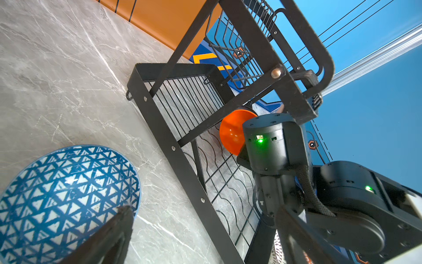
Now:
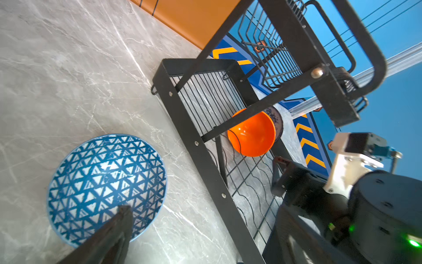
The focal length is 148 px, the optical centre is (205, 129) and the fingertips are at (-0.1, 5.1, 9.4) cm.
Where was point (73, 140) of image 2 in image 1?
[34, 154]
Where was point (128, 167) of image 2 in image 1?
[99, 180]
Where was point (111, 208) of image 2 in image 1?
[78, 225]
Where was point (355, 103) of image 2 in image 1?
[312, 101]
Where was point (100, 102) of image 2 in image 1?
[67, 112]
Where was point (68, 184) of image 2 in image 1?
[23, 204]
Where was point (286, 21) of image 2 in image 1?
[246, 24]
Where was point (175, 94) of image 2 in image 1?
[149, 99]
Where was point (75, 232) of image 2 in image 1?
[28, 259]
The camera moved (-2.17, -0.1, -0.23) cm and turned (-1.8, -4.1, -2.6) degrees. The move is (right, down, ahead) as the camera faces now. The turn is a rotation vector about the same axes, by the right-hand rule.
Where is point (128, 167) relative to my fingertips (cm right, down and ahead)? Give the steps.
Match in image 1: (99, 180)
Lens distortion: small
With the camera's turn undone = (99, 180) rotated by (1.8, 4.1, 2.6) degrees = (113, 168)
Disparity in x = 113 - 128 = -15 px
Pixels from centre = 113 - 205 = -92 px
Depth = (focal length * move right - pixels from centre * move ahead) / disparity = (148 * (-2.17) - (-92) * (-0.23)) / (-15) = (-321.16 - 21.16) / (-15) = -342.32 / (-15) = 22.8 cm
Right of the camera: about -11.8 cm
Down from the camera: about 5.5 cm
Offset = (right, down, depth) - fingertips = (-11.8, 5.5, 22.8) - (-0.1, 5.1, 9.4) = (-11.7, 0.4, 13.4) cm
Between the fingers? no
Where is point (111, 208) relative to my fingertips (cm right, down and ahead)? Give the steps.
Match in image 1: (78, 225)
Lens distortion: small
With the camera's turn undone = (78, 225) rotated by (1.8, 4.1, 2.6) degrees = (94, 208)
Disparity in x = 94 - 111 = -17 px
Pixels from centre = 94 - 205 = -111 px
Depth = (focal length * move right - pixels from centre * move ahead) / disparity = (148 * (-2.17) - (-111) * (-0.23)) / (-17) = (-321.16 - 25.53) / (-17) = -346.69 / (-17) = 20.4 cm
Right of the camera: about -13.0 cm
Down from the camera: about 10.1 cm
Offset = (right, down, depth) - fingertips = (-13.0, 10.1, 20.4) - (-0.1, 5.1, 9.4) = (-12.9, 5.0, 11.0) cm
Between the fingers? no
